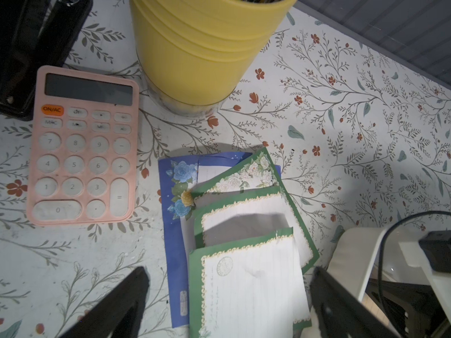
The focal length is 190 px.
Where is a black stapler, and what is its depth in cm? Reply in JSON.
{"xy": [22, 42], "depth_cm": 15.8}
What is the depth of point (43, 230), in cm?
17.2
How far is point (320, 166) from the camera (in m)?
0.30
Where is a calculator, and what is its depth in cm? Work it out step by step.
Pixel: (84, 135)
Edge pixels: (79, 223), (89, 72)
Size in the image = √((89 - 79)² + (223 - 72)²) = 151 px
Actual size ≈ 13.8 cm
Distance = focal length × actual size / size in the image = 190 × 13.8 / 151 = 17.4 cm
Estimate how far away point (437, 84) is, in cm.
45.6
